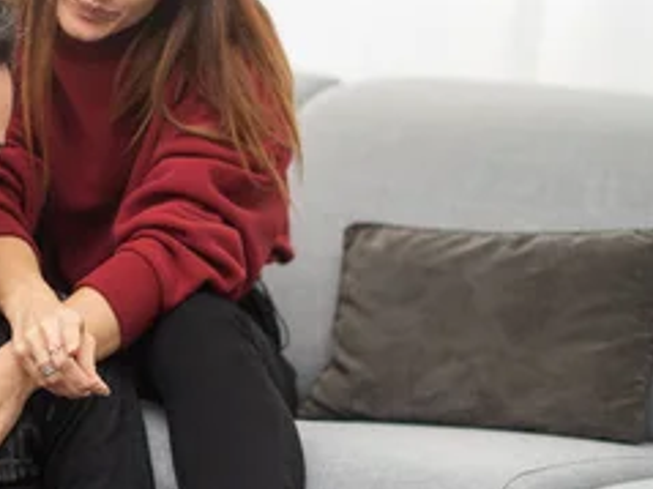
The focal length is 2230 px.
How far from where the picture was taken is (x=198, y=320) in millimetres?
2250

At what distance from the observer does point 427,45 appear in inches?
147

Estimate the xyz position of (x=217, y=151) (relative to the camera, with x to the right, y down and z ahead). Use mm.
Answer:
(-115, -98, 2352)

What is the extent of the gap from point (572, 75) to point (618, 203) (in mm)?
770

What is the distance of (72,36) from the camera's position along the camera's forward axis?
7.89ft

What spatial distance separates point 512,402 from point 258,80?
52cm

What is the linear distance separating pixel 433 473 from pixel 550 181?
2.39 feet

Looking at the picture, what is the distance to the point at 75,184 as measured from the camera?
2.42 metres

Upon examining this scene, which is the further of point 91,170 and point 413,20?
point 413,20

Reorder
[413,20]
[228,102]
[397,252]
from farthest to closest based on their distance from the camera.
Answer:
[413,20] > [397,252] > [228,102]

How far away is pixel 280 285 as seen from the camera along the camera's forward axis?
294cm

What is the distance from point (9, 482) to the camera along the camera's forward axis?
1984mm

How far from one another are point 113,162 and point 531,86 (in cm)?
86

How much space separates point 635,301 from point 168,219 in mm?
696

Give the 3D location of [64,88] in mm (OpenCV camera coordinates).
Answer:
(-285, -170, 2419)

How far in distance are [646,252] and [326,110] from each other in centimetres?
56

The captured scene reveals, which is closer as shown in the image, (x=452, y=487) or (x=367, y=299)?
(x=452, y=487)

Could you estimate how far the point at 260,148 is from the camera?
2.39 m

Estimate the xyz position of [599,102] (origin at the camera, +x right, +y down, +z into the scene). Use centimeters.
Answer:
(36, -19, 300)

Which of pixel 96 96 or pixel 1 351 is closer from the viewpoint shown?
pixel 1 351

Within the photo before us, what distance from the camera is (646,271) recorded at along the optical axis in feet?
8.94

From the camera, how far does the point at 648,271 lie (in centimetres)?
273

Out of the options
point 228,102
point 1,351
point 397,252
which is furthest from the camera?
point 397,252
